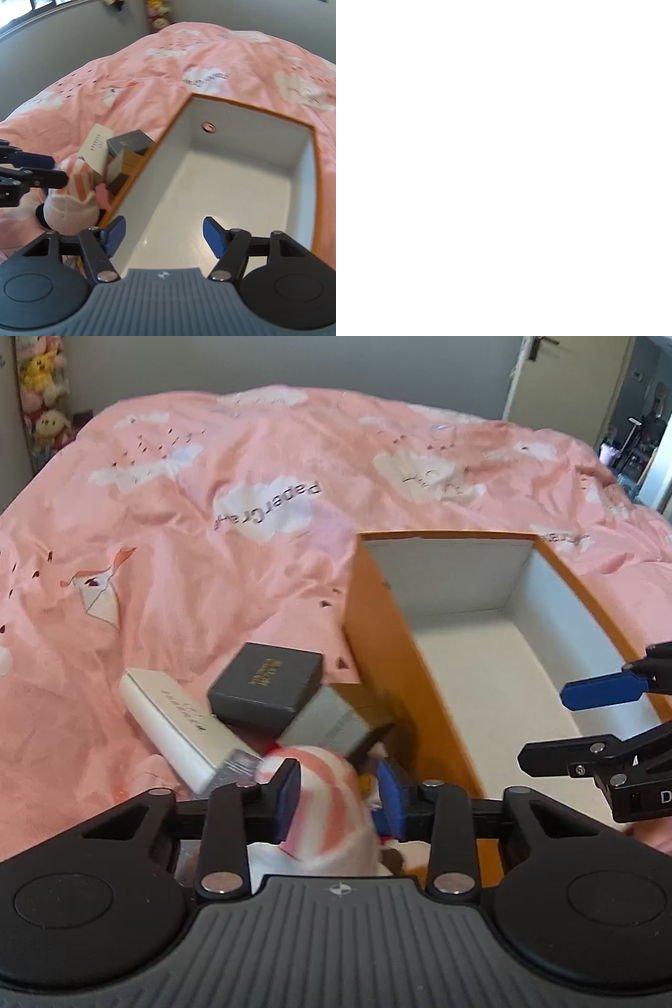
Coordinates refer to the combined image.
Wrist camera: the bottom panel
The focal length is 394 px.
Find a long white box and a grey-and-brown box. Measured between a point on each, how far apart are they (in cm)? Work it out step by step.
Long white box: at (174, 722), depth ≈ 26.2 cm
Grey-and-brown box: at (333, 722), depth ≈ 24.8 cm
Offset in the image plane ≈ 11.4 cm
Depth offset = 26.2 - 24.8 = 1.4 cm
Straight-line distance = sqrt(offset in the image plane^2 + depth offset^2) = sqrt(11.4^2 + 1.4^2) = 11.5 cm
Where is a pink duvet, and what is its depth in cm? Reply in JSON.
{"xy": [180, 532], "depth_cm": 44.4}
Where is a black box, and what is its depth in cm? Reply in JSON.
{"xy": [266, 686], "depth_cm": 28.8}
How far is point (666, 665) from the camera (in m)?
0.142
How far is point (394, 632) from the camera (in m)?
0.276
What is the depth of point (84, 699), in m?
0.266
